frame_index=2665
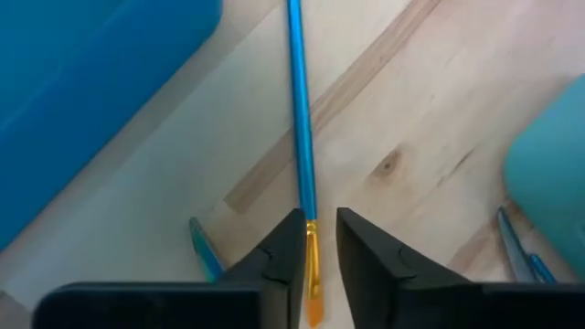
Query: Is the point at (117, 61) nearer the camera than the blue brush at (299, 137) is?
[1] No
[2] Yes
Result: 2
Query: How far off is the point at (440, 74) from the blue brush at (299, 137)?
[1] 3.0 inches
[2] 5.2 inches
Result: 1
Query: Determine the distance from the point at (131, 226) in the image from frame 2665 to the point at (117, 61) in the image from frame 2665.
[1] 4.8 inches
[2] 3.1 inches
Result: 2
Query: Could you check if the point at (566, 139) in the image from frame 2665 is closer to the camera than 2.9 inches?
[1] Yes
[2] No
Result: 2
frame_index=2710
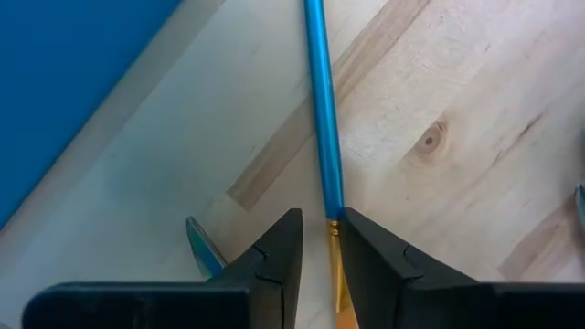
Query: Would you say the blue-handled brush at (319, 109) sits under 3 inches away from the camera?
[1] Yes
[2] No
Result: 2
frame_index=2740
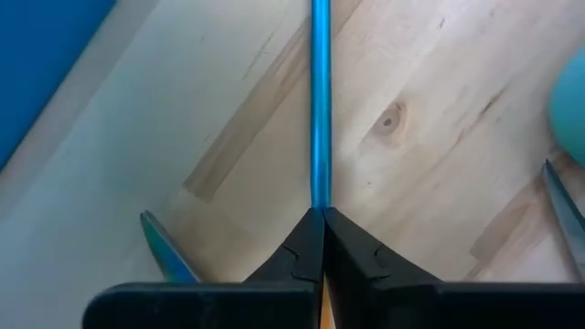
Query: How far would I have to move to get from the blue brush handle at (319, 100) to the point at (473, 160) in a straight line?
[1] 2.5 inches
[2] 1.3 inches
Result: 1
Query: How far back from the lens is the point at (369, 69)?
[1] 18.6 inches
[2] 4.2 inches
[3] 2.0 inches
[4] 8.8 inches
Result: 2
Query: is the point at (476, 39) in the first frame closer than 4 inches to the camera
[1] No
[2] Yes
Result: 1
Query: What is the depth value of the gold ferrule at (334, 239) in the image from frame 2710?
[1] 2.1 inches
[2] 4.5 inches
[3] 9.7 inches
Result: 2
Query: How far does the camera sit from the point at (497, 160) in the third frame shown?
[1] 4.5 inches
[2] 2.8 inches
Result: 1
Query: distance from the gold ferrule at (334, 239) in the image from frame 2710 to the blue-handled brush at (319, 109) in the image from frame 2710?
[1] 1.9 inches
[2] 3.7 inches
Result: 1
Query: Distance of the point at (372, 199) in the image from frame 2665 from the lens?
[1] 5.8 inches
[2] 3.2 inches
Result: 1
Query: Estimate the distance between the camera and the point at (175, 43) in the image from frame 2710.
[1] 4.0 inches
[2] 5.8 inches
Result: 1
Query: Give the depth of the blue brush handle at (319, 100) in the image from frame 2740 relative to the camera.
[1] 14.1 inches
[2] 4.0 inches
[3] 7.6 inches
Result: 2
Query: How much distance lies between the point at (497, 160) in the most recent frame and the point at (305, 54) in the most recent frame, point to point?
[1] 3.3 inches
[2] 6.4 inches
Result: 1
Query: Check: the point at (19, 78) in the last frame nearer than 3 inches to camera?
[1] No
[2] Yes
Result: 1
